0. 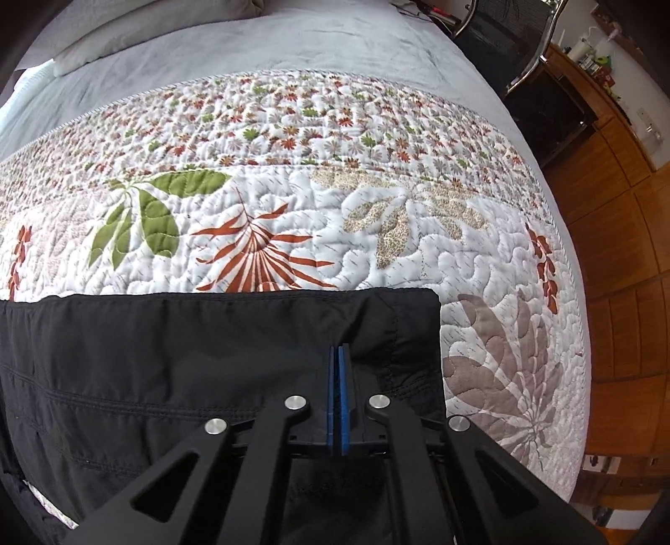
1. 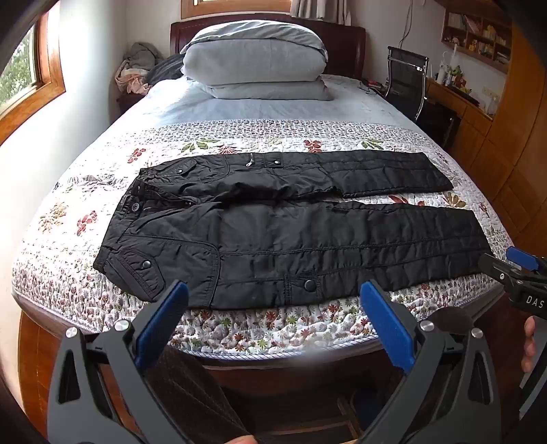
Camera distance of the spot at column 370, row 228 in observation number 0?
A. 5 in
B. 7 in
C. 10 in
B
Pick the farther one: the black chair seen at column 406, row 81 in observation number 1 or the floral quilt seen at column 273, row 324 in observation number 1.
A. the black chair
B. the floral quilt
A
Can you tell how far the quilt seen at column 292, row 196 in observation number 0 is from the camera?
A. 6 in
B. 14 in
A
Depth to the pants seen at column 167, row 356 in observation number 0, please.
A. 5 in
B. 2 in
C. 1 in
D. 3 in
A
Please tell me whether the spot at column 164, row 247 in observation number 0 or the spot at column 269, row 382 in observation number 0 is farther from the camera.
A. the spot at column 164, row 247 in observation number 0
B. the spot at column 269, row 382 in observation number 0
A
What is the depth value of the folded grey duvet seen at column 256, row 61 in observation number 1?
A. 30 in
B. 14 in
A
